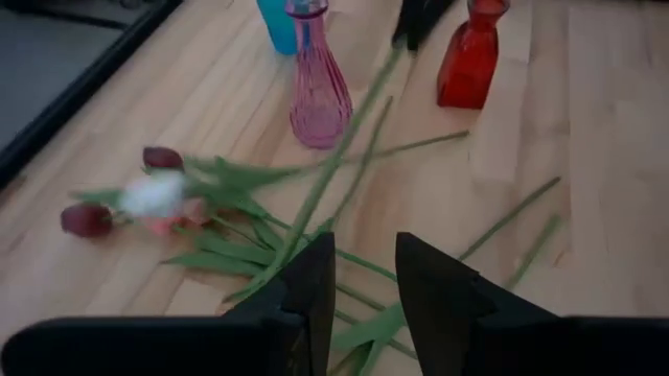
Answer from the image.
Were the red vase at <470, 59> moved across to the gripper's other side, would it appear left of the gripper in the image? yes
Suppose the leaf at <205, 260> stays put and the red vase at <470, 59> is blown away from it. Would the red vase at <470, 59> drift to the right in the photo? yes
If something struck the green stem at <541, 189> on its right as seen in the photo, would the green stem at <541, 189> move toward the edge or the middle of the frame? the middle
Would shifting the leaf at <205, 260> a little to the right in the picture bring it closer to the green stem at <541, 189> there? yes
